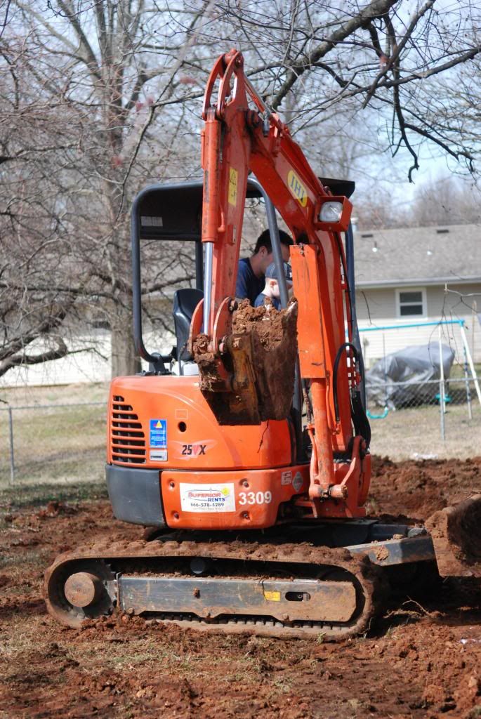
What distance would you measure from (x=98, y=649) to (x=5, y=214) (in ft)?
27.2

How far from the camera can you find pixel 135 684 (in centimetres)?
963

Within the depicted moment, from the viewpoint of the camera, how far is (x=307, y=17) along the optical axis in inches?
558

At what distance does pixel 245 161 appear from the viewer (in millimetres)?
10229

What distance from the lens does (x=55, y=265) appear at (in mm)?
20397

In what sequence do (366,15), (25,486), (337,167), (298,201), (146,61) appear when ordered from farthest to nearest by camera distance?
(337,167)
(25,486)
(146,61)
(366,15)
(298,201)

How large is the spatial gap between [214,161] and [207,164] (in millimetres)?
42

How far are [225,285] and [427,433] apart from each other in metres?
22.3

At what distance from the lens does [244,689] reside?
30.6 feet

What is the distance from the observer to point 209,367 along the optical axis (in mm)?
9365

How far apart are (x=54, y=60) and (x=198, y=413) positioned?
746 centimetres

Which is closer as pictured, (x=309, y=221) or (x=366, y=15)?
(x=309, y=221)

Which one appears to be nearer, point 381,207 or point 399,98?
point 399,98

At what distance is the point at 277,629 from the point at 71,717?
2792mm

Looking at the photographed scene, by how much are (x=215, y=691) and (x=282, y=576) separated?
218 centimetres

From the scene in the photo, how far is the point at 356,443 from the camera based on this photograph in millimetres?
11811

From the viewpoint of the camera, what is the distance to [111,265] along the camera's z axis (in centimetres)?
2195

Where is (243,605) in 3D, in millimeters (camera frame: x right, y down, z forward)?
(18, 1585, 11453)

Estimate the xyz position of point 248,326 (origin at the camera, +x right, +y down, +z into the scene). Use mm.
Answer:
(41, -176, 9380)

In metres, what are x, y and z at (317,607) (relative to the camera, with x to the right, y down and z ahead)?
(0.48, 1.54, 11.09)

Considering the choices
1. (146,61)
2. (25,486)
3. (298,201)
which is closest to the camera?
(298,201)

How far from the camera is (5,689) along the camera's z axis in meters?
9.70

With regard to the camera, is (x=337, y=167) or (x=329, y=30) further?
(x=337, y=167)
